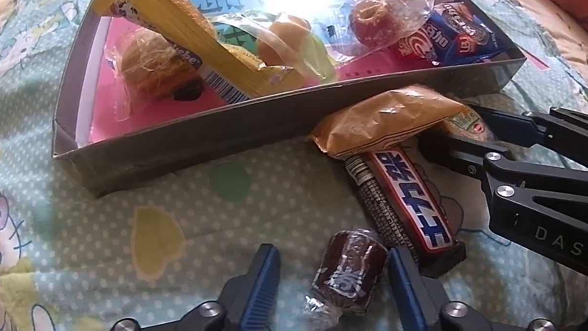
1. Find the long yellow packet. Give the pixel, then the depth in meters. Return JSON.
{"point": [183, 23], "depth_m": 0.103}
2. I want to know how far the small brown wrapped candy roll is from the camera. Report lengths in meters. Return JSON.
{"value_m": 0.105}
3. Point to the grey shallow box. Return JSON.
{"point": [188, 154]}
